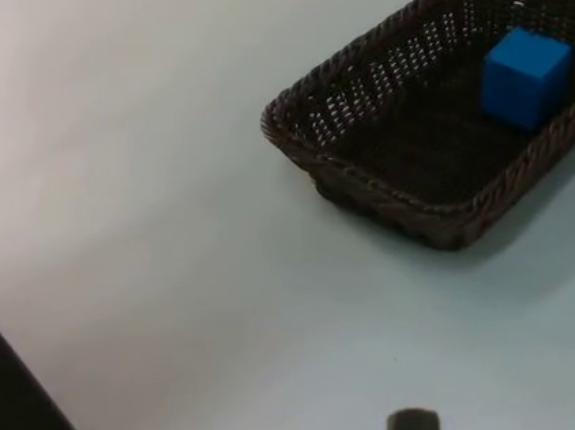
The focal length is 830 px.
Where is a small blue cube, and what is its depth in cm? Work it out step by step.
Position in the image: (525, 72)
Edge pixels: (509, 124), (537, 36)
Span in the image = √((537 − 509)² + (124 − 36)²) = 92 px
True span ≈ 7.1 cm
Distance from the camera = focal length × true span ÷ span in the image = 830 × 7.1 ÷ 92 = 64.1 cm
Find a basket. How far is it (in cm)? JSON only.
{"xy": [389, 131], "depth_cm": 67.3}
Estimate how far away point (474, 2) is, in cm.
73.1
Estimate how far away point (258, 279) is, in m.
0.575
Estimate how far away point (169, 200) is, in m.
0.641
